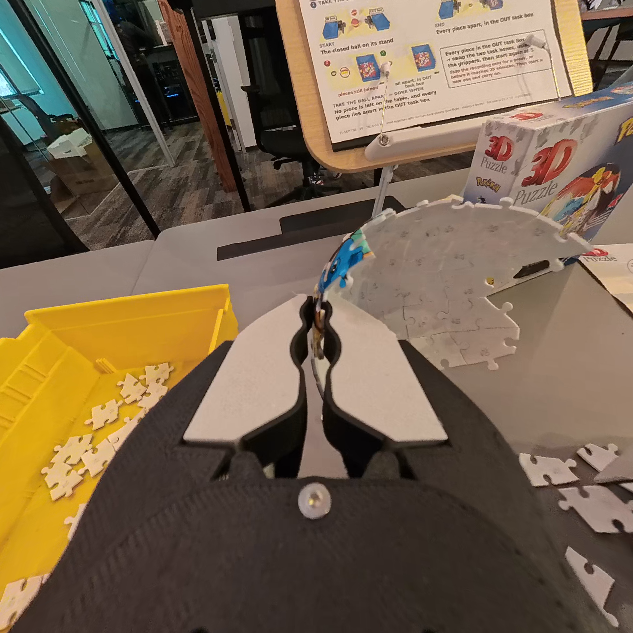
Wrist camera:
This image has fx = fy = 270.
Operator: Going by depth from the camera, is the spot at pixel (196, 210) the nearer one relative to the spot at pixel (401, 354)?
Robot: no
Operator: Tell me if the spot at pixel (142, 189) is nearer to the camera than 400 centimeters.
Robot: yes
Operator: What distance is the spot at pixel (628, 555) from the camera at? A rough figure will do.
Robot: around 18 centimeters
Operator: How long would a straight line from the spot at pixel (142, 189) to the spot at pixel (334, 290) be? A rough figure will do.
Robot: around 371 centimeters
